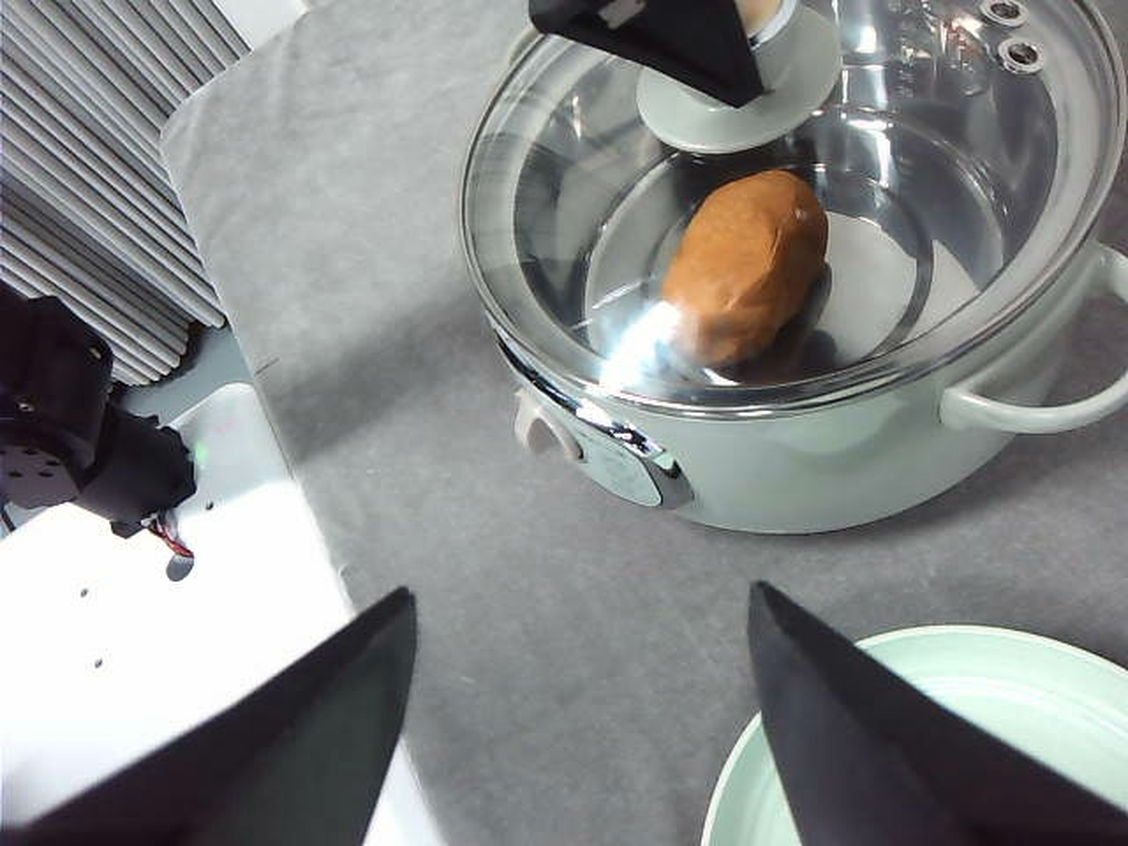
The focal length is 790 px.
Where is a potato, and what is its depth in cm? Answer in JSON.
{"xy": [749, 265], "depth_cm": 32.0}
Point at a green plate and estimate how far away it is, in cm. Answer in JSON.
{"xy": [987, 707], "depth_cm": 31.2}
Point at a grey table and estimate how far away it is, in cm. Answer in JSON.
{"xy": [460, 584], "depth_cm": 41.3}
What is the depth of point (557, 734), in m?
0.36
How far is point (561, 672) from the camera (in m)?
0.38
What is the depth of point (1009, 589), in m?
0.33
